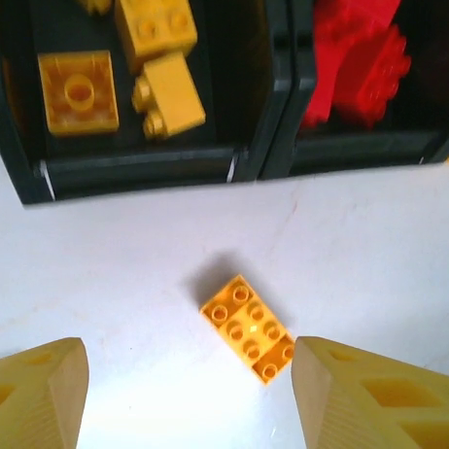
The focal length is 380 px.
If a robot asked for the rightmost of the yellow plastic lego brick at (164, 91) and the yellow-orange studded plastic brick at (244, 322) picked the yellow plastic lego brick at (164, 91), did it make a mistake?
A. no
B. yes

B

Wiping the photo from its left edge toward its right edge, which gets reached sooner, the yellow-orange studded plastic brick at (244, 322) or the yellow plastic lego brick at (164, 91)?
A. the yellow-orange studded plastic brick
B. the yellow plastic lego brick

B

